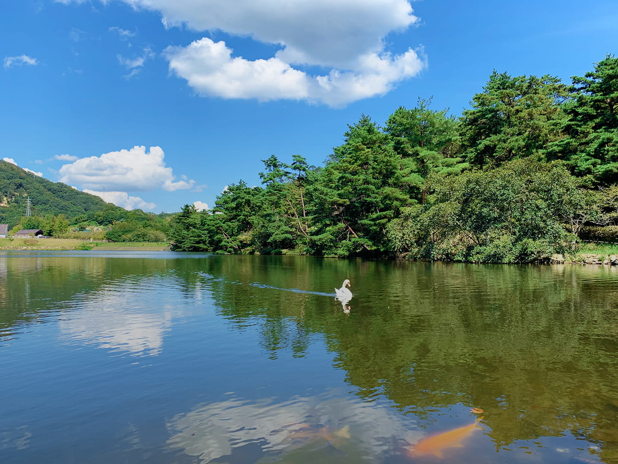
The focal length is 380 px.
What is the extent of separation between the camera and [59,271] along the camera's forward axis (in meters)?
30.1

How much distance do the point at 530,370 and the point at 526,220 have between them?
27921 mm

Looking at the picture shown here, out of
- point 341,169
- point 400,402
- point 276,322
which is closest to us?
point 400,402

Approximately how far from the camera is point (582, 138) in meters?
36.1

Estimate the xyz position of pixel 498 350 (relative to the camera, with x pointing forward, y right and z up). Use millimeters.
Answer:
(8380, 4259, -2658)

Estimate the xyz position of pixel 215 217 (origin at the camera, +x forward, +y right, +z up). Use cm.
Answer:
(7782, -1917, 289)

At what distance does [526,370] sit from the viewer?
708cm

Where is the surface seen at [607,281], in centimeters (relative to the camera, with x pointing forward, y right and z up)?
(1945, 1568, -257)

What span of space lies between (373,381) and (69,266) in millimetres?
36782

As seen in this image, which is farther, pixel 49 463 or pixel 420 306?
pixel 420 306

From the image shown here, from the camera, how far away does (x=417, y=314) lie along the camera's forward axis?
1232 cm

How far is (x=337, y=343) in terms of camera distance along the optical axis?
9.39m

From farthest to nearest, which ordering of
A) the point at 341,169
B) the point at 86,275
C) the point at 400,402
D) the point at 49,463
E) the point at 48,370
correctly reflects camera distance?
the point at 341,169 → the point at 86,275 → the point at 48,370 → the point at 400,402 → the point at 49,463

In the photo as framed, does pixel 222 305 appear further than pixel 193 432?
Yes

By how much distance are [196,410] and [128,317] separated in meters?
8.40

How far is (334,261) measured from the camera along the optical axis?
44387 millimetres

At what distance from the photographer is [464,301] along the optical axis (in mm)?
14448

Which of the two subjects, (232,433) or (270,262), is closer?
(232,433)

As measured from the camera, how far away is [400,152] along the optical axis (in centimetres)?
5167

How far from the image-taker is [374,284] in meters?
20.6

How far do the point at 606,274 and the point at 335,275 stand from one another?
16.7 meters

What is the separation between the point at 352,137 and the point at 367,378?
5737 centimetres

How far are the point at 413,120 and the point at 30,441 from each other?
50725mm
